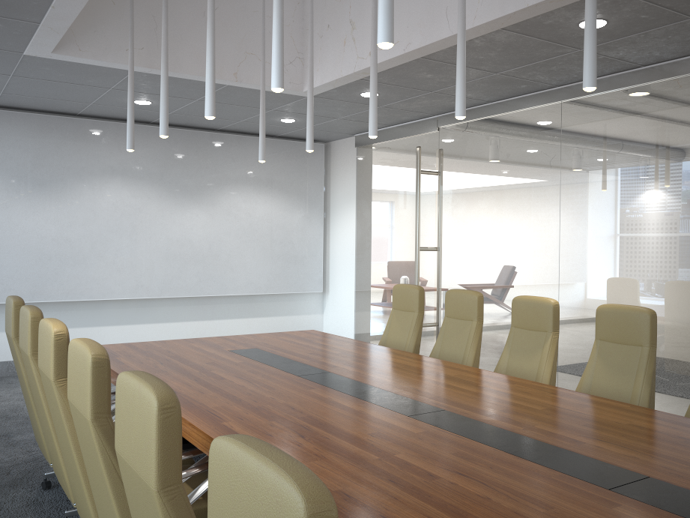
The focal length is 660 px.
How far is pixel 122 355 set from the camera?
17.3 ft

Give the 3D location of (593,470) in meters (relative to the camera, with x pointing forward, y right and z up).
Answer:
(2.70, 1.01, -0.86)

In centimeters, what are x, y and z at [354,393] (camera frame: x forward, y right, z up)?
(402, 6, -81)

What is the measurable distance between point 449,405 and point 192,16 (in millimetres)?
4917

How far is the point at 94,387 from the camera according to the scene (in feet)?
8.06

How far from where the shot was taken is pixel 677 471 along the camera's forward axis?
2.69m

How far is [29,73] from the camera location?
684cm

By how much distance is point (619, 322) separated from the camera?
14.7ft

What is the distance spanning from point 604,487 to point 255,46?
19.3 ft

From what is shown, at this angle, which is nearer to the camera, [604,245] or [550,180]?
[604,245]

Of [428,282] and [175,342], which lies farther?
[428,282]

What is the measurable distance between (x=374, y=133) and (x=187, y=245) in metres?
5.41

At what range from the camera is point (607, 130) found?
21.6ft

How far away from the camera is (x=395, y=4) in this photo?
5.97 metres

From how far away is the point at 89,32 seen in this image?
620 centimetres

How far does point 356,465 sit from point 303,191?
8.39 metres

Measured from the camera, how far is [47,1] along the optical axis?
475cm

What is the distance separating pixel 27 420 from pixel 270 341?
8.76 ft

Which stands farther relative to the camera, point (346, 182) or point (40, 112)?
point (346, 182)

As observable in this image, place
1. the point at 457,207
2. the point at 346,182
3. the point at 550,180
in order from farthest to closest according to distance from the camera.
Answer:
the point at 346,182 → the point at 457,207 → the point at 550,180

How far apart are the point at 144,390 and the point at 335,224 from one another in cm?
924

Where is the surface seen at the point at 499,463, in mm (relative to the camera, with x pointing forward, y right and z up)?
(2773, 643, -851)

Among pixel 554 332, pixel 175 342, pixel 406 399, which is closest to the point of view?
pixel 406 399
